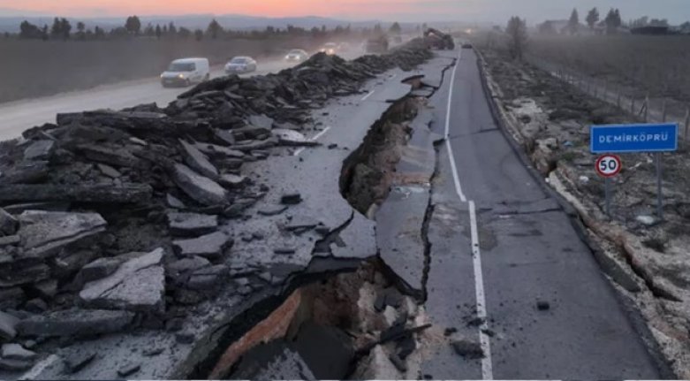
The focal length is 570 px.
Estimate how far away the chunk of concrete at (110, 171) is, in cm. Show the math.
Edges: (97, 166), (121, 174)
Physical span: about 40.1 cm
Span in the image = sqrt((121 - 97)^2 + (174 - 166)^2) = 25 px
Distance = focal length * physical span / span in the image = 570 * 40.1 / 25 = 914.3 cm
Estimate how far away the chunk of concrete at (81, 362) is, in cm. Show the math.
Edges: (66, 371), (95, 352)
Physical span: about 31.2 cm
Span in the image = sqrt((95 - 66)^2 + (371 - 352)^2) = 35 px
Distance = focal length * physical span / span in the image = 570 * 31.2 / 35 = 508.1 cm
